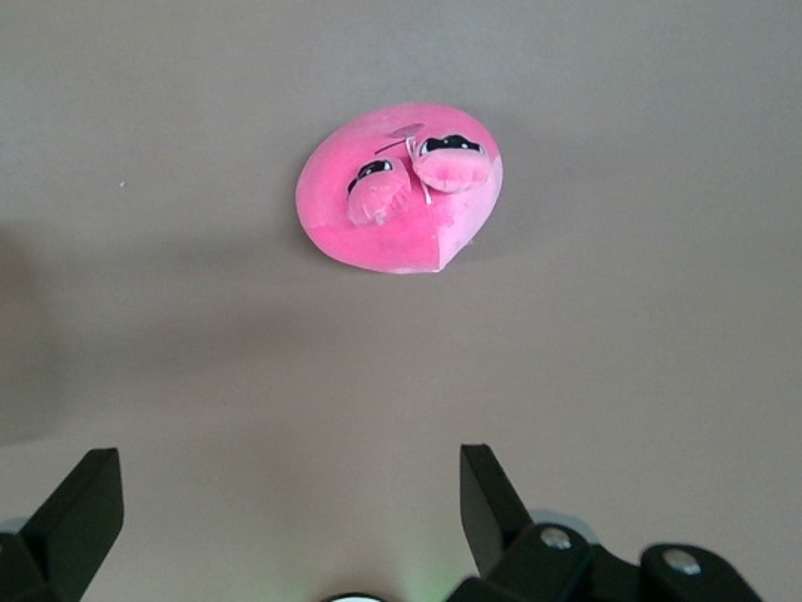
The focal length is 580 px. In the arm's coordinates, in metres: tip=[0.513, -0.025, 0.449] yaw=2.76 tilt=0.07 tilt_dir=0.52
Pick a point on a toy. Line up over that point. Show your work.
Toy: pixel (401, 186)
Where the gripper would land: (331, 247)
Error right in the image: about 0.053 m
Error up in the image: about 0.059 m
Image right, in the arm's axes = (cos(yaw), sin(yaw)) = (cos(2.76), sin(2.76)) = (-0.928, 0.372)
Image up, in the arm's axes = (-sin(yaw), cos(yaw)) = (-0.372, -0.928)
Move = error right * image right + error up * image up = 0.053 * (-0.928, 0.372) + 0.059 * (-0.372, -0.928) = (-0.071, -0.035) m
New position = tip + move = (0.513, -0.025) + (-0.071, -0.035) = (0.442, -0.060) m
Length of the move = sqrt((-0.071)^2 + (-0.035)^2) = 0.079 m
Lined up to begin with (within 0.02 m)? 0.079 >= 0.02, so no
